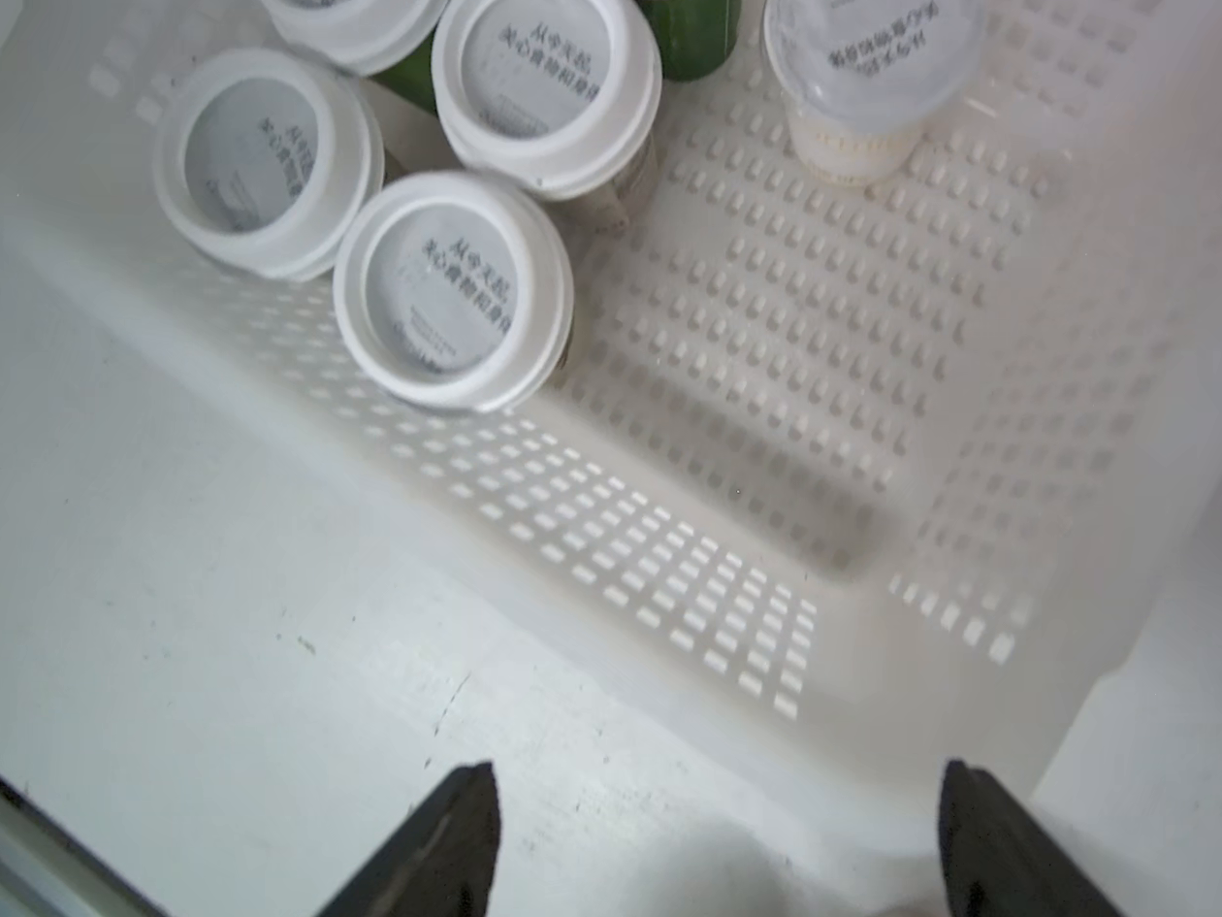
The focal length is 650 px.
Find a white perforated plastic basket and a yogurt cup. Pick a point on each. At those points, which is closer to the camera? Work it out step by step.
White perforated plastic basket: pixel (839, 510), depth ≈ 25.8 cm
Yogurt cup: pixel (871, 5), depth ≈ 21.6 cm
Compare the depths: 21.6 < 25.8
Closer: yogurt cup
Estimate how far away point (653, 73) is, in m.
0.206
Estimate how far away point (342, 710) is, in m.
0.272
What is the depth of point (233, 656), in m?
0.279
